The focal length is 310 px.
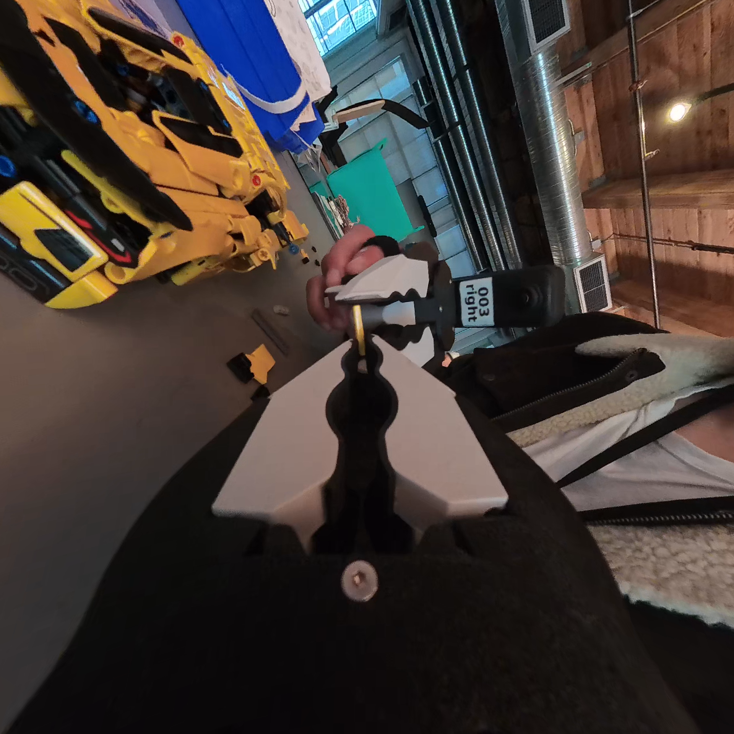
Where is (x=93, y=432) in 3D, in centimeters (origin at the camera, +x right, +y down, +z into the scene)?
(-8.9, 2.1, 10.1)

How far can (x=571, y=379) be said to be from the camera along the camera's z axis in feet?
1.21

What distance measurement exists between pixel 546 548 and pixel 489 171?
6108mm

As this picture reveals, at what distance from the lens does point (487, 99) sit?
4.55m

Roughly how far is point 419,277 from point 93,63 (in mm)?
165

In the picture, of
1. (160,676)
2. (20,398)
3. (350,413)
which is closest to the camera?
(160,676)

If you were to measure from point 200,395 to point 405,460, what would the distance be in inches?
4.60

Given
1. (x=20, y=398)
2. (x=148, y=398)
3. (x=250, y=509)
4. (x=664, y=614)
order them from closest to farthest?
(x=250, y=509), (x=20, y=398), (x=148, y=398), (x=664, y=614)

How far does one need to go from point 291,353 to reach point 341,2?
7.18m

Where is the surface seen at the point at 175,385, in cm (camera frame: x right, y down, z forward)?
(-8.6, 0.8, 13.9)

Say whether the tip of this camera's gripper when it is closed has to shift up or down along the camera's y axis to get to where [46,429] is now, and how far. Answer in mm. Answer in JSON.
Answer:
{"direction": "down", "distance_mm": 33}

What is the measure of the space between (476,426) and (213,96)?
190mm

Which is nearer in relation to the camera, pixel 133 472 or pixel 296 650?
pixel 296 650

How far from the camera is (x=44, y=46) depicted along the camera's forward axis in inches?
3.23

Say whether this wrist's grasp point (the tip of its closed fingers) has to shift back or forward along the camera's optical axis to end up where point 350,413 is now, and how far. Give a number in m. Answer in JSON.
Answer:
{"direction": "forward", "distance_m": 0.136}

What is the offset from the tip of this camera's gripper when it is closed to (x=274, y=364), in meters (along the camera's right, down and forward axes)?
(-0.069, 0.013, 0.076)

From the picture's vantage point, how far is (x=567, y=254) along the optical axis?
3.58 metres

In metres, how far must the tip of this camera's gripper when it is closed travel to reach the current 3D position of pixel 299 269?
0.28

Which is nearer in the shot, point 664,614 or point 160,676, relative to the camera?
point 160,676

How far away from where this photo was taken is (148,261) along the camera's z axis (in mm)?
104

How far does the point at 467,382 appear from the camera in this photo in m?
0.42

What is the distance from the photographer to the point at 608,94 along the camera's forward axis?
3080mm

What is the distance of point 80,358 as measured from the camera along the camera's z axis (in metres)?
0.11

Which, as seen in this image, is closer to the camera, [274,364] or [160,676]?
[160,676]

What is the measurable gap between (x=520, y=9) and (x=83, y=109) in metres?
4.00

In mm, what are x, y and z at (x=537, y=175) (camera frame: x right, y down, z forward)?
(1860, -2089, 3363)

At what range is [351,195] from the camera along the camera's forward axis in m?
1.37
